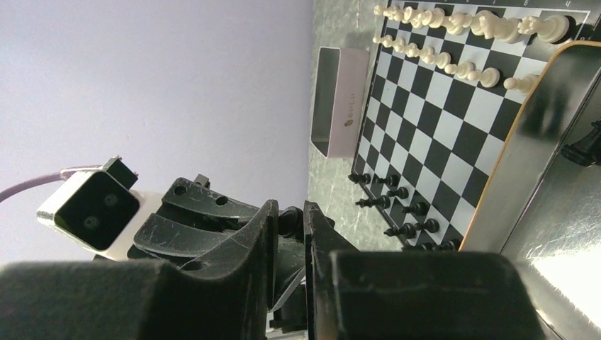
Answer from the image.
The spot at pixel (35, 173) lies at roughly 27.9 in from the camera.
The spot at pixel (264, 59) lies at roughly 31.5 in from the camera.
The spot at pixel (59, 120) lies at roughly 27.7 in from the camera.
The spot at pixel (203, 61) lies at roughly 30.1 in from the camera.
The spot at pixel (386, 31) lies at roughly 16.4 in from the camera.
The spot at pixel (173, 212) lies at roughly 8.0 in from the camera.
